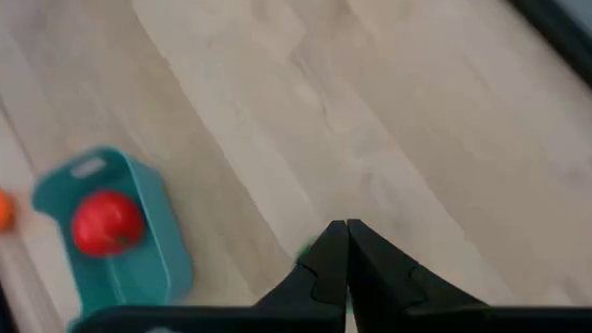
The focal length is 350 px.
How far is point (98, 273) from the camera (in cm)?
32.9
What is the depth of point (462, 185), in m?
0.30
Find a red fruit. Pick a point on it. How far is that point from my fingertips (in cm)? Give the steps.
Where the fingertips would meet: pixel (344, 233), depth ≈ 10.9 cm
Red fruit: pixel (109, 225), depth ≈ 29.8 cm
Forward = object depth - fingertip depth = 29.8 - 10.9 = 18.9 cm
Right of the fingertips ≈ -18.6 cm
Down from the fingertips ≈ 2.6 cm
Total distance = √(forward² + right² + down²) = √(18.9² + (-18.6)² + 2.6²) = 26.6 cm
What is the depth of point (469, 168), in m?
0.30
